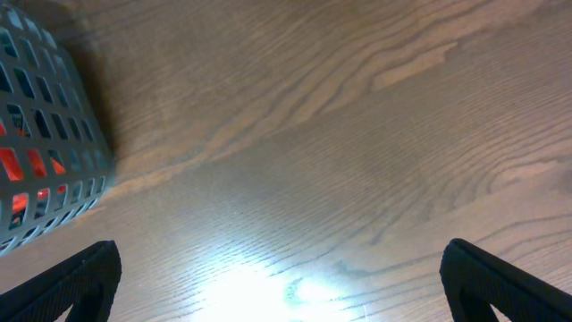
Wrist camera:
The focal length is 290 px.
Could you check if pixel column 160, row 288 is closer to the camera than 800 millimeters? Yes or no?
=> Yes.
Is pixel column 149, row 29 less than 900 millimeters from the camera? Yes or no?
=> Yes.
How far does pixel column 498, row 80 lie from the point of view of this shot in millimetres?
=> Relative to the camera, pixel column 498, row 80 sits at a depth of 364 millimeters.
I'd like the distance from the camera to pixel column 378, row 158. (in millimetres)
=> The camera's distance to pixel column 378, row 158 comes out to 366 millimeters.
